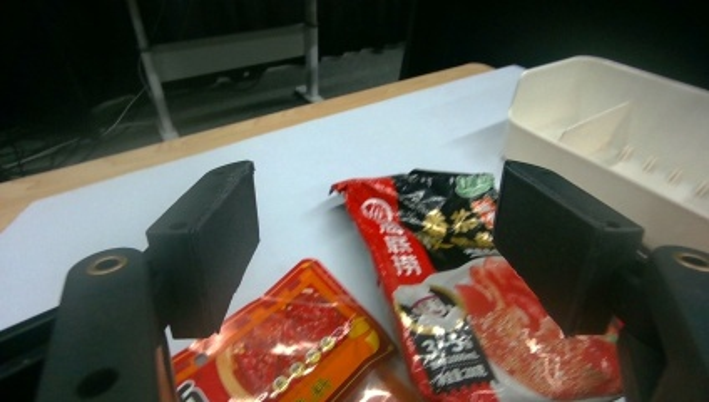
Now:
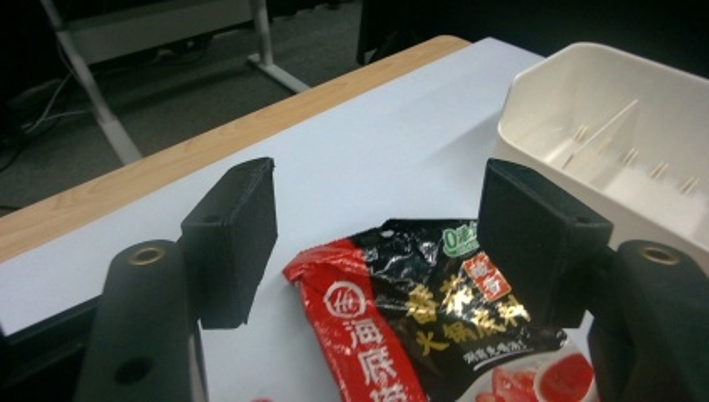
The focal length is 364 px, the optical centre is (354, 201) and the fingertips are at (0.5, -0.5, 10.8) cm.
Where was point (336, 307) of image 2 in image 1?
[370, 213]
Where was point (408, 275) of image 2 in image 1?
[427, 204]
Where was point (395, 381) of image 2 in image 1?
[410, 253]
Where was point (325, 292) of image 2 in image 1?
[362, 202]
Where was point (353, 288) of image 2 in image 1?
[384, 205]
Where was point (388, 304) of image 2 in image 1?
[410, 217]
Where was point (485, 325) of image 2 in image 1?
[484, 241]
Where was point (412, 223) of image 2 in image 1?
[433, 173]
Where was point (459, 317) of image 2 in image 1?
[464, 235]
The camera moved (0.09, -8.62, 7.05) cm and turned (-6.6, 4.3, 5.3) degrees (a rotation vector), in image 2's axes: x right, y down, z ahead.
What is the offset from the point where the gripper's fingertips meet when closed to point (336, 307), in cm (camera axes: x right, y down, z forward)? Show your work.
Match in image 1: (370, 213)
Lens distortion: small
With the camera's turn undone = (370, 213) rotated by (6.6, -4.3, -5.3) degrees = (342, 171)
Parallax in y = 171 - 307 = -136 px
Pixels from centre = 171 - 201 = -30 px
Depth = (focal length * move down - pixels from centre * move ahead) / parallax = (364 * (-8.62) - (-30) * 7.05) / (-136) = (-3137.68 - (-211.5)) / (-136) = -2926.18 / (-136) = 21.5 cm
Right of the camera = (x - centre x) * depth / focal length = (336 - 354) * 21.5 / 364 = -1.1 cm
Down from the camera = (y - centre y) * depth / focal length = (307 - 201) * 21.5 / 364 = 6.3 cm
From the fingertips = (right, down, depth) - fingertips = (-1.1, 6.3, 21.5) - (0.5, -0.5, 10.8) = (-1.6, 6.8, 10.7) cm
Between the fingers? no
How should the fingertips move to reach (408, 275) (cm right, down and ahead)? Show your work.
Match in image 1: (427, 204)
Lens distortion: small
With the camera's turn undone = (427, 204) rotated by (6.6, -4.3, -5.3) degrees = (397, 157)
Parallax in y = 157 - 275 = -118 px
Pixels from centre = 157 - 201 = -44 px
Depth = (focal length * move down - pixels from centre * move ahead) / parallax = (364 * (-8.62) - (-44) * 7.05) / (-118) = (-3137.68 - (-310.2)) / (-118) = -2827.48 / (-118) = 24.0 cm
Right of the camera = (x - centre x) * depth / focal length = (408 - 354) * 24.0 / 364 = 3.6 cm
Down from the camera = (y - centre y) * depth / focal length = (275 - 201) * 24.0 / 364 = 4.9 cm
From the fingertips = (right, down, depth) - fingertips = (3.6, 4.9, 24.0) - (0.5, -0.5, 10.8) = (3.1, 5.4, 13.2) cm
Between the fingers? no
